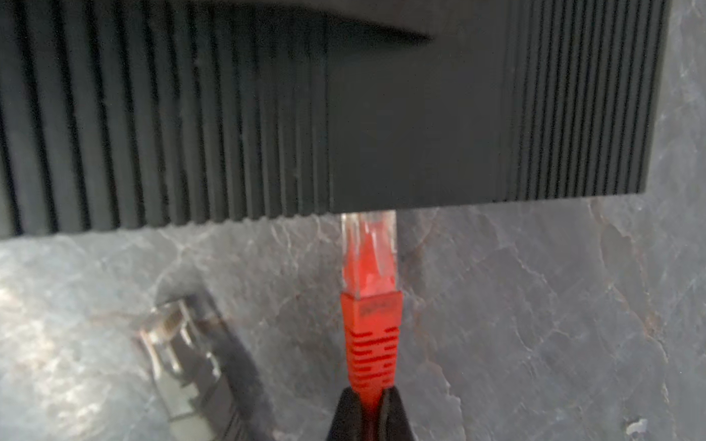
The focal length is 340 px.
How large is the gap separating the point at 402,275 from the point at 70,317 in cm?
8.3

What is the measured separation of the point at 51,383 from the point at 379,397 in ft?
0.249

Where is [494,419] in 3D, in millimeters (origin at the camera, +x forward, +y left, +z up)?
(128, -53, -70)

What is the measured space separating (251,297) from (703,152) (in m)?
0.186

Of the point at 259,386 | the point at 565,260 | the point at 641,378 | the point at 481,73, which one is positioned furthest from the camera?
the point at 641,378

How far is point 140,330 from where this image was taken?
0.085 m

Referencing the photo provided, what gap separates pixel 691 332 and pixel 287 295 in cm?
19.3

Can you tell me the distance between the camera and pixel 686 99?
128 millimetres

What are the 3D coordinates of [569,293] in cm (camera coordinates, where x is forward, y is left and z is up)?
(12.8, -8.3, -2.6)

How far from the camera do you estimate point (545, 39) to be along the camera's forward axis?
0.073 m

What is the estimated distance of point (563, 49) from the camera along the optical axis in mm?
75

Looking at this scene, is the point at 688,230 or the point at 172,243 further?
the point at 688,230

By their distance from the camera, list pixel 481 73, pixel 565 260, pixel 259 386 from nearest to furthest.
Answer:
pixel 481 73 < pixel 259 386 < pixel 565 260

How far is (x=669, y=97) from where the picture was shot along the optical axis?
0.125 meters

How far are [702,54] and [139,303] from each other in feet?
0.680

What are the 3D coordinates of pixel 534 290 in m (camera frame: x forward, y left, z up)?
(0.122, -0.066, -0.024)

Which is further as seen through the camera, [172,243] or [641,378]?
[641,378]

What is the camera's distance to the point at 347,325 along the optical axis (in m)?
0.082

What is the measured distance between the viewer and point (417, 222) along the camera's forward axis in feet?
0.335

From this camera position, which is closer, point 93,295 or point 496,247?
point 93,295

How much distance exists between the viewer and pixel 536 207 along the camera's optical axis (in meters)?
0.115

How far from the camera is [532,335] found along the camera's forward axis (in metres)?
0.126

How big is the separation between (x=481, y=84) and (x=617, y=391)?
0.156 meters
